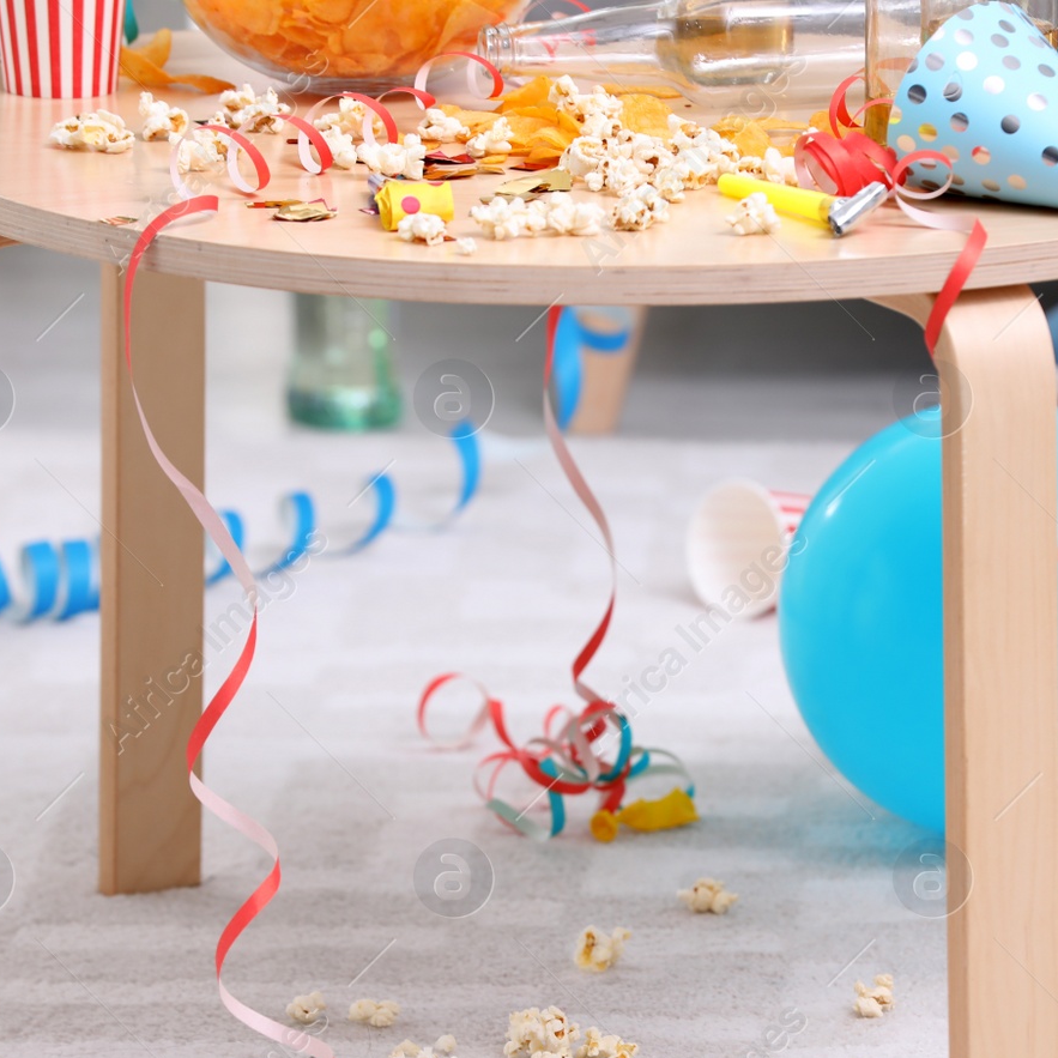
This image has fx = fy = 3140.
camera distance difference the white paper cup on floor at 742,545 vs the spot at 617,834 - 34 centimeters.
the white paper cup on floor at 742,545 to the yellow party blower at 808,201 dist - 77 centimeters.
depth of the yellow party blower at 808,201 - 138 centimeters.
